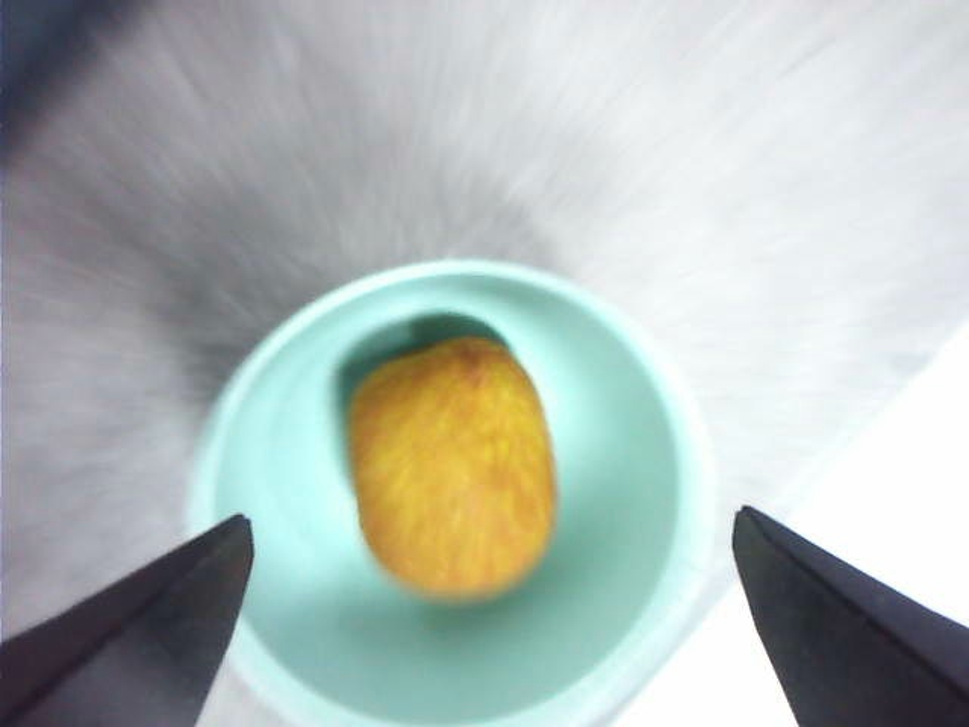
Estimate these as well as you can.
The z-distance from the camera to the mint-green bowl near column 636, row 453 is 18.3 cm.
The side of the gripper that the orange-brown fruit near column 453, row 462 is on is the left.
Measured sideways from the fingers, the position of the mint-green bowl near column 636, row 453 is 3.7 cm to the right.
